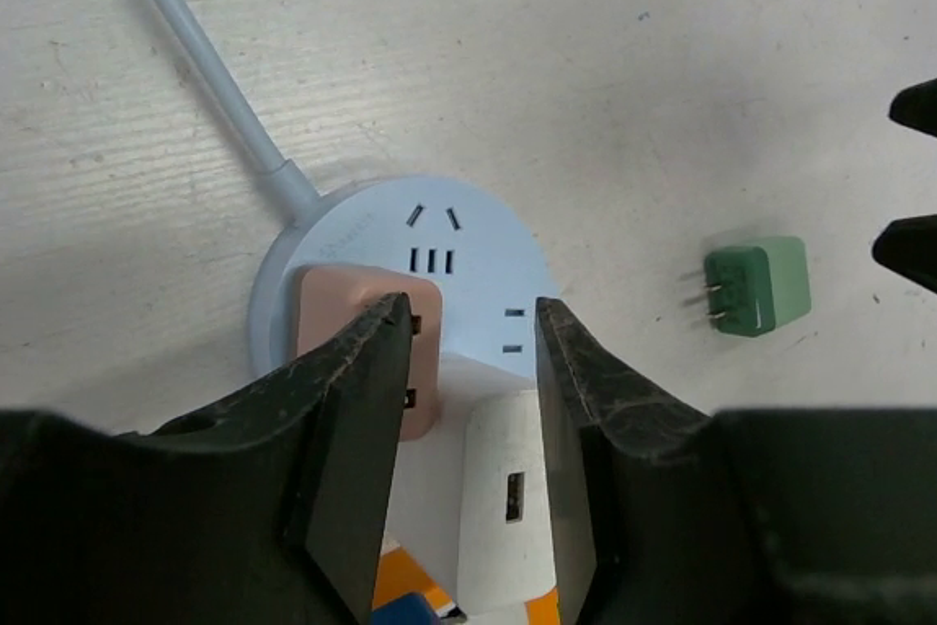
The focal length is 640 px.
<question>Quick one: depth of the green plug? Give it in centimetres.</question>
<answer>29.3 cm.</answer>
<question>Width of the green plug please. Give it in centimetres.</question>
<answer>4.9 cm.</answer>
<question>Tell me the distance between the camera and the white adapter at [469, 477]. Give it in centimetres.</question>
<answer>15.1 cm.</answer>
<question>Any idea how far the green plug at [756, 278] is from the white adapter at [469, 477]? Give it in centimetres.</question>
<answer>19.4 cm.</answer>
